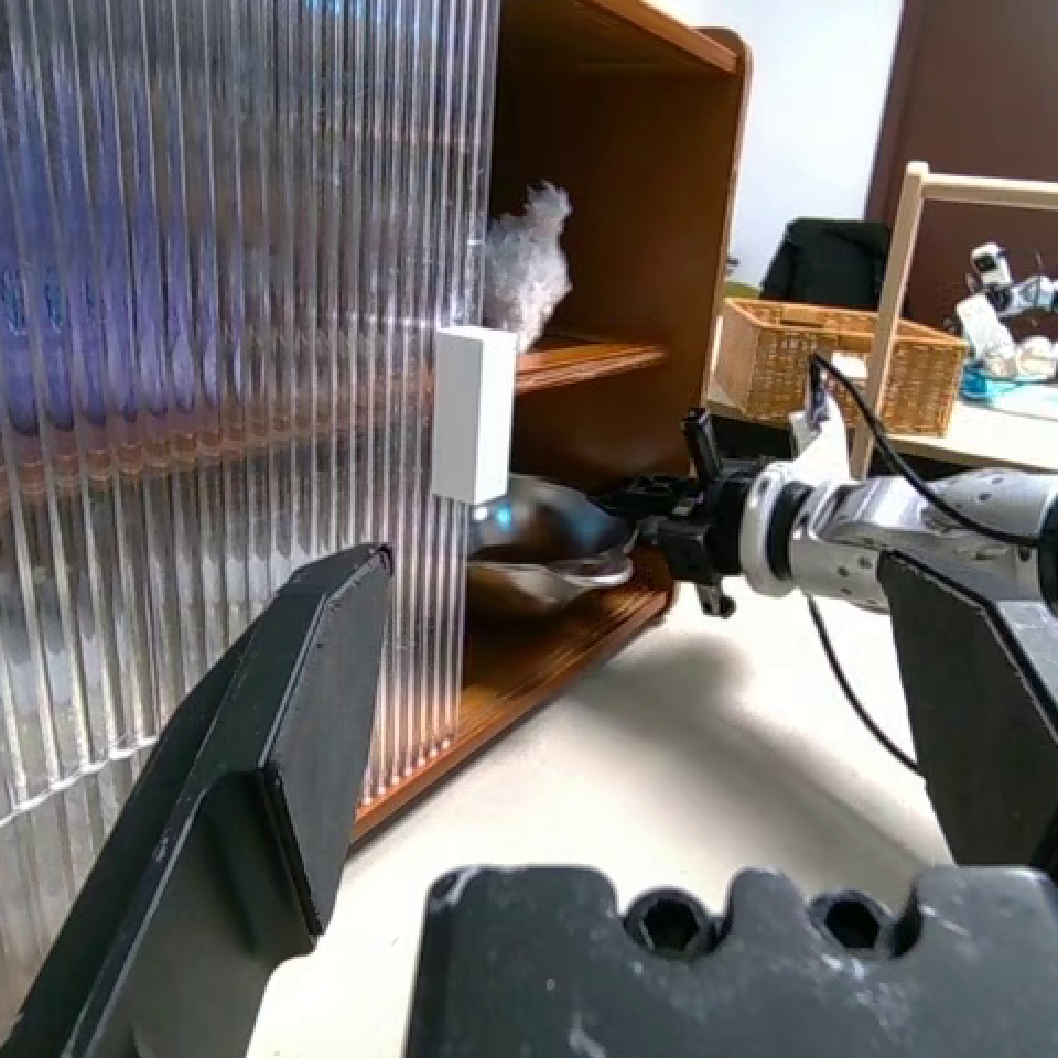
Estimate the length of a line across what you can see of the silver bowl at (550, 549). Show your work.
Physical span ~ 7.3 cm
Edges: (543, 613), (558, 486)
Apparent span = sqrt((558 - 543)**2 + (613 - 486)**2) = 128 px
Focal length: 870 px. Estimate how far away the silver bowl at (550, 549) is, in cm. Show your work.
Depth = focal length * physical span / apparent span = 870 * 7.3 / 128 = 49.6 cm
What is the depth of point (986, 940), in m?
0.056
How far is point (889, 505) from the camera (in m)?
0.410
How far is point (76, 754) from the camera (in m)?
0.207
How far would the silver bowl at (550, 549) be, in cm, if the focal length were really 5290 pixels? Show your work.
Depth = focal length * physical span / apparent span = 5290 * 7.3 / 128 = 301.7 cm
